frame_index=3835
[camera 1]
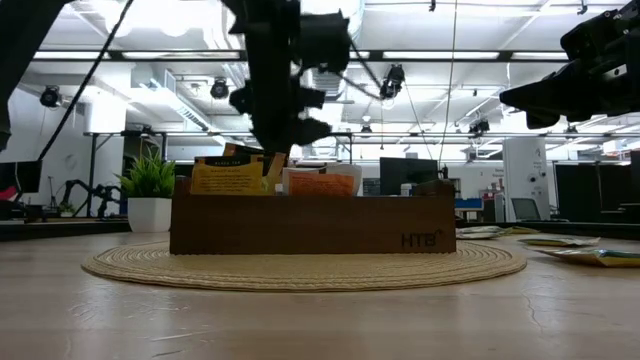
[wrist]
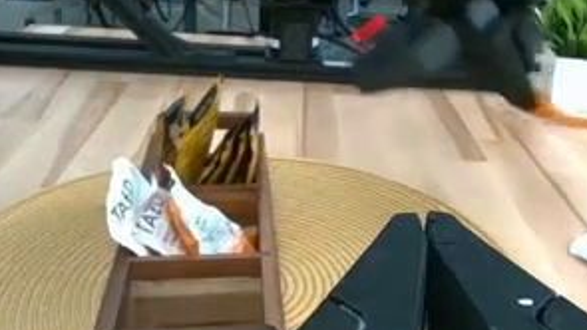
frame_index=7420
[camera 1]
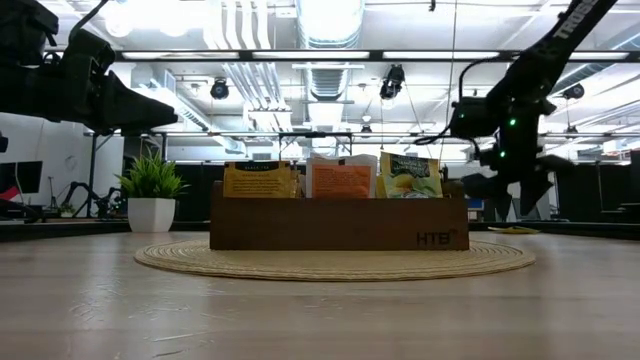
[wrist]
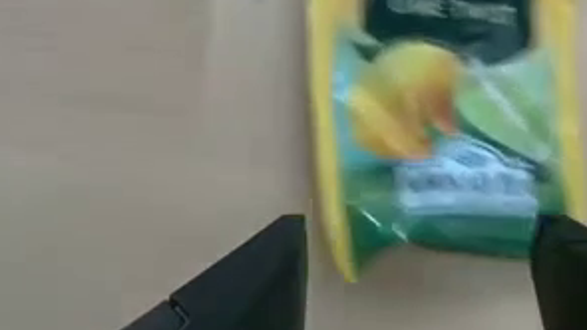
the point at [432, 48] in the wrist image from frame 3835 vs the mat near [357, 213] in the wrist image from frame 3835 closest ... point at [432, 48] in the wrist image from frame 3835
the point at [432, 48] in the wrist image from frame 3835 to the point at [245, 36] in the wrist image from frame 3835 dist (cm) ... 55.5
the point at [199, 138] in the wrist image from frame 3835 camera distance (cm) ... 43.6
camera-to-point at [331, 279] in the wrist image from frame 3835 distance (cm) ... 39.4
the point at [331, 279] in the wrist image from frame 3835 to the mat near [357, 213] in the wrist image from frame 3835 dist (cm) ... 8.6
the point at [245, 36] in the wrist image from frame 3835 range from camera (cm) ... 83.8
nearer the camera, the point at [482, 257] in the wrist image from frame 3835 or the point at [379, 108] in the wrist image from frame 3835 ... point at [482, 257] in the wrist image from frame 3835
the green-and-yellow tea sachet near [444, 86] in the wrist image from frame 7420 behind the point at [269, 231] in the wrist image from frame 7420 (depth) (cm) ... 4.0
